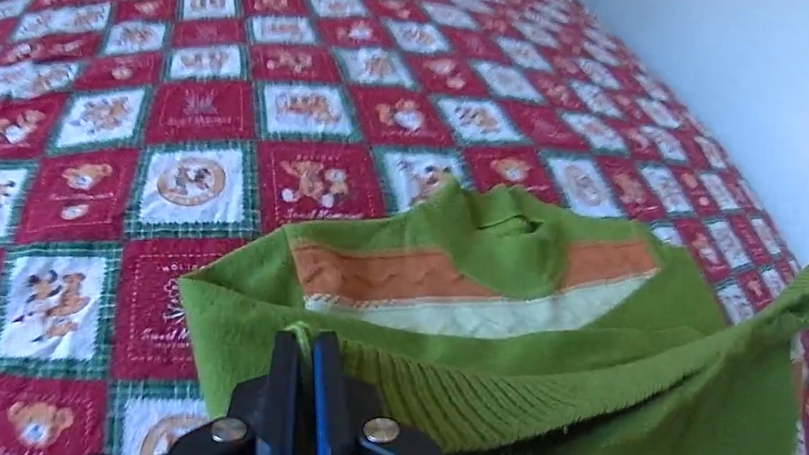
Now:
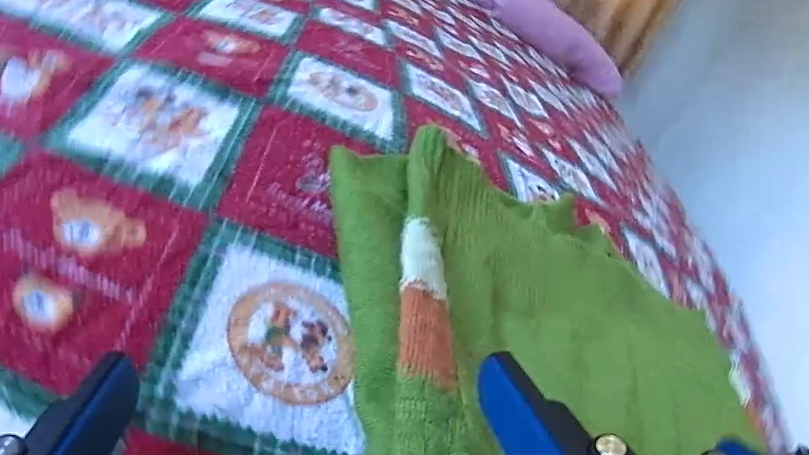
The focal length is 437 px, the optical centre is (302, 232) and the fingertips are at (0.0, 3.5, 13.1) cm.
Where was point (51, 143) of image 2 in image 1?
out of view
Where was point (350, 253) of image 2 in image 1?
[206, 380]
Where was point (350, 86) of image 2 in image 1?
[198, 171]
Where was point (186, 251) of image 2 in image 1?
[100, 419]
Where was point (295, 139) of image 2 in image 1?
[155, 270]
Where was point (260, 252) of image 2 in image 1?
[148, 398]
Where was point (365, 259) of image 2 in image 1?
[217, 381]
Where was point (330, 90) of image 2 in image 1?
[178, 190]
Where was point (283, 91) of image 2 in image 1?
[135, 220]
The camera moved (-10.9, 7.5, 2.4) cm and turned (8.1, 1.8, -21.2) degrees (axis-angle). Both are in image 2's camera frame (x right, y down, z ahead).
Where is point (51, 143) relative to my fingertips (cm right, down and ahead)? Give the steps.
Match in image 1: out of view, so can't triangulate
Estimated depth ≈ 17.4 cm
Right of the camera ≈ -11.6 cm
Down from the camera ≈ -4.1 cm
From the fingertips = (right, down, depth) − fingertips = (-11.6, -4.1, 17.4) − (0.0, 3.5, 13.1) = (-11.6, -7.6, 4.3) cm
Would the fingertips close on that exact spot? no
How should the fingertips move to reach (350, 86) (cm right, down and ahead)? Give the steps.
Match in image 1: (198, 171)
Lens distortion: small
With the camera's turn undone = (198, 171) rotated by (-8.1, -1.8, 21.2) degrees = (203, 196)
Parallax in x = 203 − 350 = -147 px
Pixels from centre = 203 − 302 = -99 px
Depth = (focal length × move right − pixels from centre × move ahead) / parallax = (437 × (-10.9) − (-99) × 2.4) / (-147) = (-4763.3 − (-237.6)) / (-147) = -4525.7 / (-147) = 30.8 cm
Right of the camera ≈ 3.5 cm
Down from the camera ≈ -10.7 cm
From the fingertips = (right, down, depth) − fingertips = (3.5, -10.7, 30.8) − (0.0, 3.5, 13.1) = (3.5, -14.2, 17.7) cm
Would the fingertips close on that exact spot? no
